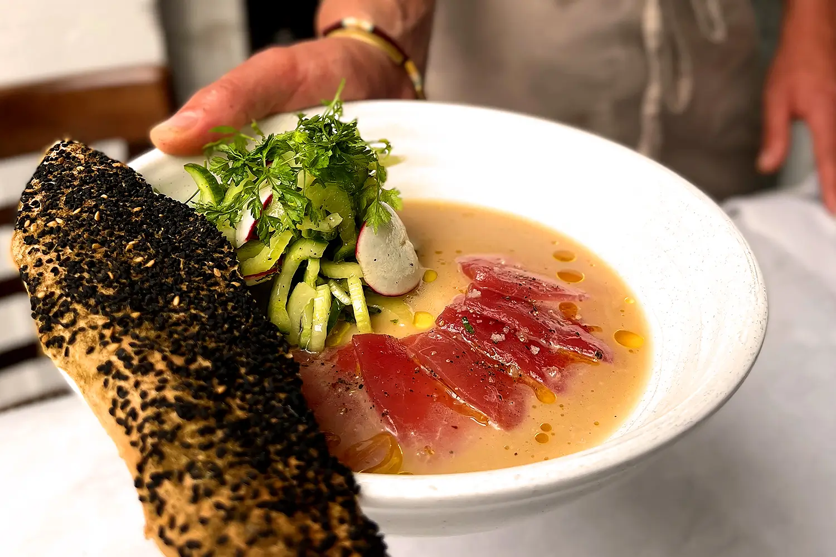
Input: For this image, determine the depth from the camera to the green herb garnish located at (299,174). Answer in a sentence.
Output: The estimated depth of the green herb garnish located at (299,174) from the camera is 34.0 centimeters.
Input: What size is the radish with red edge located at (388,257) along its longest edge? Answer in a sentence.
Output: Measured end to end, the radish with red edge located at (388,257) is approximately 3.5 centimeters.
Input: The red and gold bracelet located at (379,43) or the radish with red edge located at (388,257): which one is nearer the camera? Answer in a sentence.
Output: Looking at the red and gold bracelet located at (379,43) and the radish with red edge located at (388,257), the camera sits closer to the radish with red edge.
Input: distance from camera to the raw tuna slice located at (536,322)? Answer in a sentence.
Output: The depth of the raw tuna slice located at (536,322) is 34.0 centimeters.
